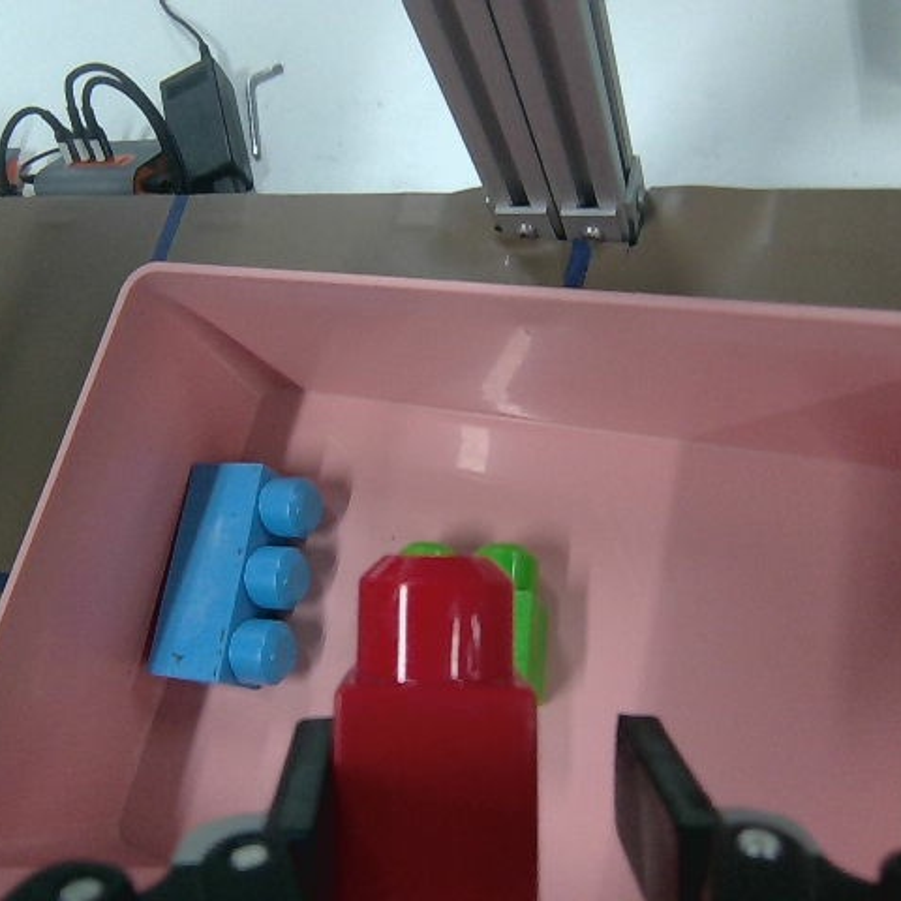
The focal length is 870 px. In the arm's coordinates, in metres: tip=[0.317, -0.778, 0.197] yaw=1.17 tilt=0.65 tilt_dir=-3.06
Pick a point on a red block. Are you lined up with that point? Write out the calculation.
Red block: at (434, 755)
Spot straight below the gripper: (475, 764)
Error right in the image ≈ 0.001 m
Error up in the image ≈ -0.001 m
Image right, in the arm's axes = (cos(yaw), sin(yaw)) = (cos(1.17), sin(1.17)) = (0.390, 0.921)
Image up, in the arm's axes = (-sin(yaw), cos(yaw)) = (-0.921, 0.390)
Move = error right × image right + error up × image up = 0.001 × (0.390, 0.921) + (-0.001) × (-0.921, 0.390) = (0.001, 0.001) m
Target = tip + move = (0.317, -0.778) + (0.001, 0.001) = (0.318, -0.777) m
Distance to move = √(0.001² + 0.001²) = 0.001 m
Lined up (within 0.02 m)? 0.001 < 0.02, so yes
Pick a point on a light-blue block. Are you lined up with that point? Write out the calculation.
Light-blue block: at (239, 577)
Spot straight below the gripper: (475, 764)
Error right in the image ≈ -0.144 m
Error up in the image ≈ 0.098 m
Image right, in the arm's axes = (cos(yaw), sin(yaw)) = (cos(1.17), sin(1.17)) = (0.390, 0.921)
Image up, in the arm's axes = (-sin(yaw), cos(yaw)) = (-0.921, 0.390)
Move = error right × image right + error up × image up = -0.144 × (0.390, 0.921) + 0.098 × (-0.921, 0.390) = (-0.146, -0.094) m
Target = tip + move = (0.317, -0.778) + (-0.146, -0.094) = (0.171, -0.872) m
Distance to move = √((-0.146)² + (-0.094)²) = 0.174 m
Lined up (within 0.02 m)? 0.174 ≥ 0.02, so no
